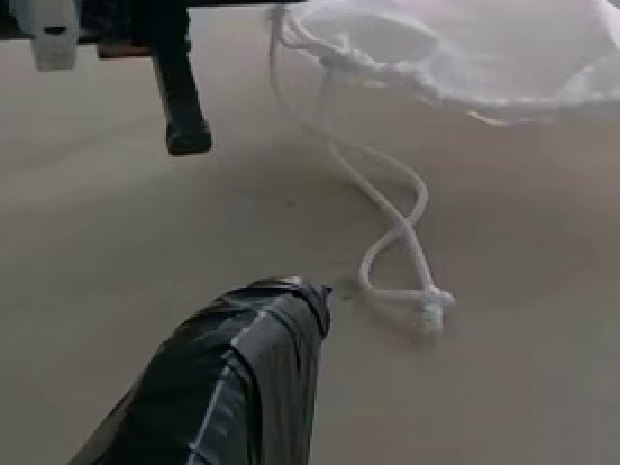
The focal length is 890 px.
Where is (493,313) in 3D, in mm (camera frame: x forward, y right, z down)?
(239, 50, 22)

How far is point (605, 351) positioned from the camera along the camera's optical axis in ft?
0.730

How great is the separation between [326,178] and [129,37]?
76mm

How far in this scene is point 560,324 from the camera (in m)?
0.232

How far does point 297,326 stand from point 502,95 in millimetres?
230

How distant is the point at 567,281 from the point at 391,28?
123mm

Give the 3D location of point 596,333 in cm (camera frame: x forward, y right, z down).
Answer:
(22.9, 7.6, 2.7)

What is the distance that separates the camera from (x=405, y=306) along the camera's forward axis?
0.245 meters

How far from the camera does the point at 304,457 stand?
0.311 feet

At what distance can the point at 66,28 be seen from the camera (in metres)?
0.248

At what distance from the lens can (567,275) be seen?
9.83 inches

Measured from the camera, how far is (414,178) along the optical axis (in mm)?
290

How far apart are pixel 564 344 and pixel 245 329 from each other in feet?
0.531

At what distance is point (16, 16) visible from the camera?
26.0 centimetres

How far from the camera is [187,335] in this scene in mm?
82

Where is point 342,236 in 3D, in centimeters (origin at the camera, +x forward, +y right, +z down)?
(27.4, 1.0, 0.1)
